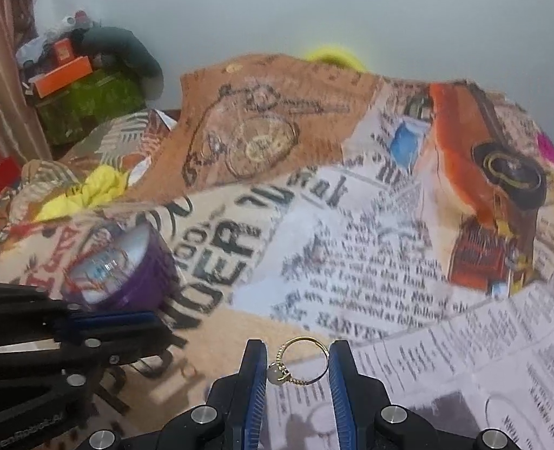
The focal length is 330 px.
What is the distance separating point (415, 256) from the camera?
24.4cm

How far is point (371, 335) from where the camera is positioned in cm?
20.2

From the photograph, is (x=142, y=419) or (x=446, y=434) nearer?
(x=446, y=434)

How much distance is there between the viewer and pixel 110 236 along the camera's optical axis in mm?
318

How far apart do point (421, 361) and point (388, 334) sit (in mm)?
30

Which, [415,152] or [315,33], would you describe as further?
[315,33]

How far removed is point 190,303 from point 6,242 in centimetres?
33.4

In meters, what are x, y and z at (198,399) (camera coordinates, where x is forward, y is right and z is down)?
(0.178, -0.049, 0.104)

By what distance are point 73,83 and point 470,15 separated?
167.2cm

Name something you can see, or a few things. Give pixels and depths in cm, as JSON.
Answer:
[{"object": "purple box", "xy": [130, 270], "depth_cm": 22.8}, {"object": "pale stone", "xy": [278, 374], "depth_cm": 18.7}, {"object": "bedspread", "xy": [357, 247], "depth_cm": 26.1}]

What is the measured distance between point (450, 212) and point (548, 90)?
3.794 ft

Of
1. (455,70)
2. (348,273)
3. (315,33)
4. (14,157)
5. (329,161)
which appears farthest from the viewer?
(14,157)

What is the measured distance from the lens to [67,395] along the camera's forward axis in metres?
0.089

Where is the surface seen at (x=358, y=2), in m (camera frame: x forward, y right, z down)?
(1.069, 0.298, -0.880)

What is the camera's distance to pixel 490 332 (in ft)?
0.613

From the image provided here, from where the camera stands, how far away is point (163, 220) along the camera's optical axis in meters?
0.348

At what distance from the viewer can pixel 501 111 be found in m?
0.516

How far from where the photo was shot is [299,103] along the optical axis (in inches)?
22.63
